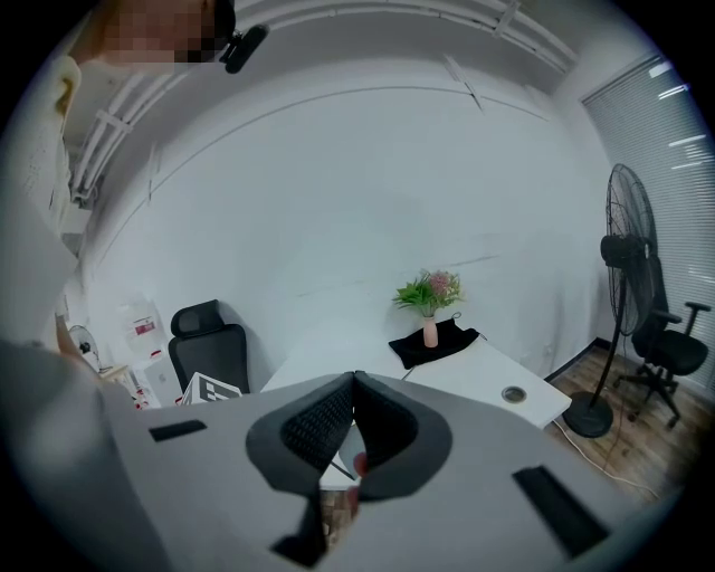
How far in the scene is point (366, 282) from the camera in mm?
728

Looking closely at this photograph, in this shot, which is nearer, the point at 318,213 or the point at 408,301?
the point at 408,301

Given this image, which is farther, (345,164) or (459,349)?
(345,164)

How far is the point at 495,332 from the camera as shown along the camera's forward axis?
2.405 feet

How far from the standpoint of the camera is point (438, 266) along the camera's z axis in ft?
2.336

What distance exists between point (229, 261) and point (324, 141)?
2.497 feet

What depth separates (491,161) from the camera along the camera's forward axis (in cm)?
63.5

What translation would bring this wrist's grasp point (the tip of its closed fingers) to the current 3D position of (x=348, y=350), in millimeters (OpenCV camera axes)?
(-39, 241, 652)

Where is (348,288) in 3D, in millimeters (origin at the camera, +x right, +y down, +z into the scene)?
(-43, 6, 733)

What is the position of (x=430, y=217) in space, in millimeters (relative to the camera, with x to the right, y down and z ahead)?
(326, -315, 689)

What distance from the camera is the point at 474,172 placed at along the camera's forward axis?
0.651 m

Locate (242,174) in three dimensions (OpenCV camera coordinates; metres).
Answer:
(-0.597, -0.586, 0.677)

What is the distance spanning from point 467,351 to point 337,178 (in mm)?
892

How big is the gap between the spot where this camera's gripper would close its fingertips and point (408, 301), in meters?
0.561

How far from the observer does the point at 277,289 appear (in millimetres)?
740

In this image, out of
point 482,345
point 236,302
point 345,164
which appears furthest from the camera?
point 236,302

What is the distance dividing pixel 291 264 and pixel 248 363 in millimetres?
605

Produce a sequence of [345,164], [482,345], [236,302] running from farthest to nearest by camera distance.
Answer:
[236,302] > [345,164] > [482,345]

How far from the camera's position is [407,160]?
659 mm

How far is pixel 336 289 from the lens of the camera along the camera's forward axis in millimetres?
735

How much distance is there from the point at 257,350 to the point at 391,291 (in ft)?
2.434

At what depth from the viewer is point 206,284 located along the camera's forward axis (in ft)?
2.438

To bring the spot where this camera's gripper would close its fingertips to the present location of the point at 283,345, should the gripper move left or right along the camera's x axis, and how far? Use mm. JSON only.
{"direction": "left", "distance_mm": 362}

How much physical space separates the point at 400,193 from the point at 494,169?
58.3 centimetres

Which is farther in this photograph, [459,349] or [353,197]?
[353,197]

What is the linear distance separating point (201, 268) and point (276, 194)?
59.0 cm

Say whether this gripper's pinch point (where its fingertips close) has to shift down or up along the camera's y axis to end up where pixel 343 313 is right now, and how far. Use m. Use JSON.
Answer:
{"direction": "down", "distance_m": 0.064}
